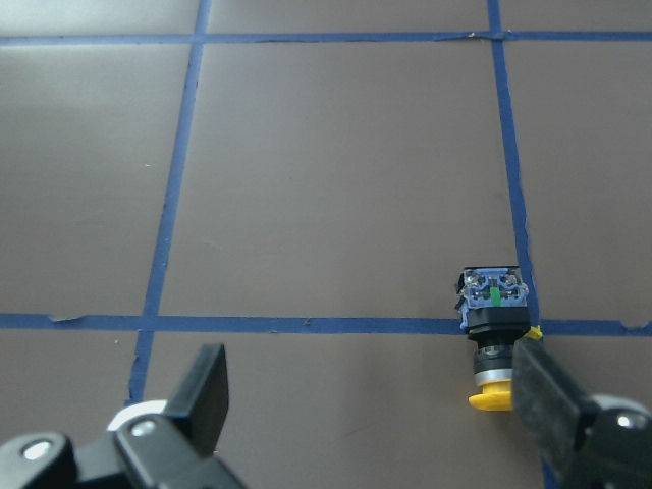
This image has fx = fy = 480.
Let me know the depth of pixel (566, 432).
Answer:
The distance from the camera to pixel (566, 432) is 11.0 cm.
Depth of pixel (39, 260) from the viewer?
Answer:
In camera coordinates, pixel (39, 260) has a depth of 31.6 cm.
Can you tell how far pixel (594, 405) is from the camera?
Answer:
Pixel (594, 405) lies at roughly 10.9 cm from the camera.
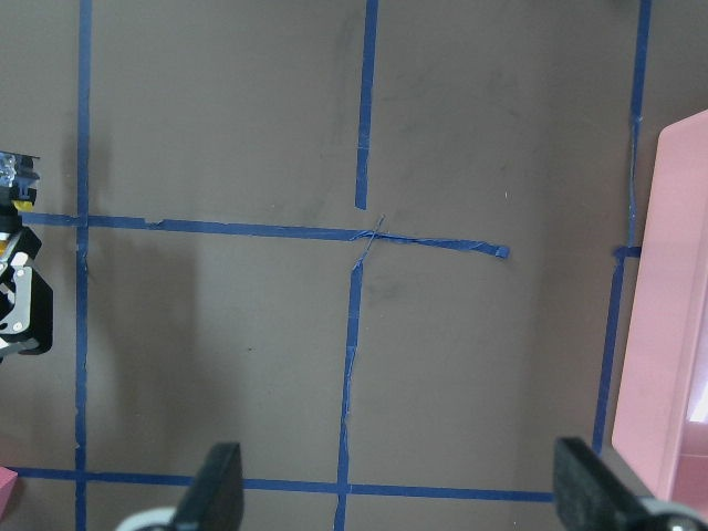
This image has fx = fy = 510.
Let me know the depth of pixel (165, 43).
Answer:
The distance from the camera to pixel (165, 43) is 43.5 cm.
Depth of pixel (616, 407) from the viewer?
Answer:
In camera coordinates, pixel (616, 407) has a depth of 47.5 cm.
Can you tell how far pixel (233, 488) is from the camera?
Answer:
Pixel (233, 488) lies at roughly 13.7 cm from the camera.
